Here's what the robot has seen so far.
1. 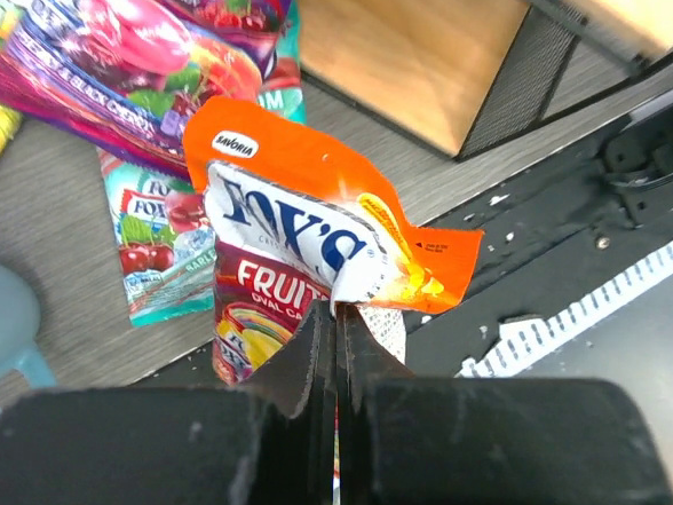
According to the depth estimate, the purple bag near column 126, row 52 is 218mm from the camera.
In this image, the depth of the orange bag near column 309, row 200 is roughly 131mm.
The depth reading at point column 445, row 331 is 309mm.
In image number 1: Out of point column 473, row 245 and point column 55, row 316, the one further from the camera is point column 55, row 316.
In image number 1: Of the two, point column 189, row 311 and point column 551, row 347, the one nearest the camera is point column 189, row 311.
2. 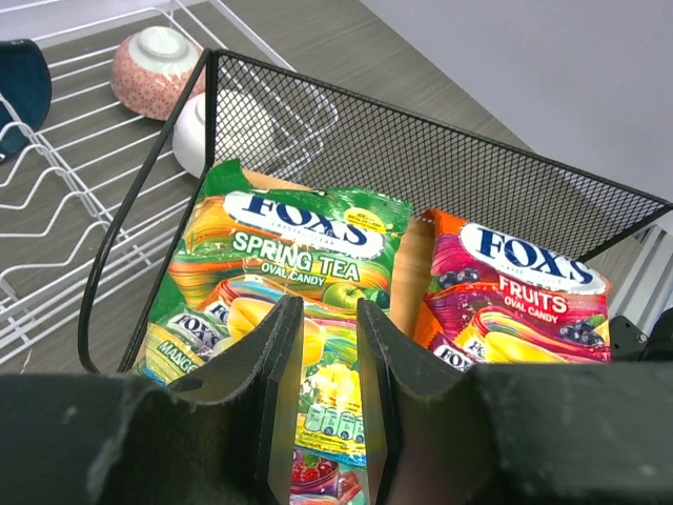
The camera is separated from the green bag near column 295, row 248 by 232mm.
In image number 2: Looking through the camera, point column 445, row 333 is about 224mm away.
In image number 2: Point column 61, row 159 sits 406mm from the camera.
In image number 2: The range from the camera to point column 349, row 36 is 644mm.
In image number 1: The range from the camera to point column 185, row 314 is 281mm.
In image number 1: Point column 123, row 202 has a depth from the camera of 254mm.
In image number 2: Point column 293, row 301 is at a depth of 133mm.
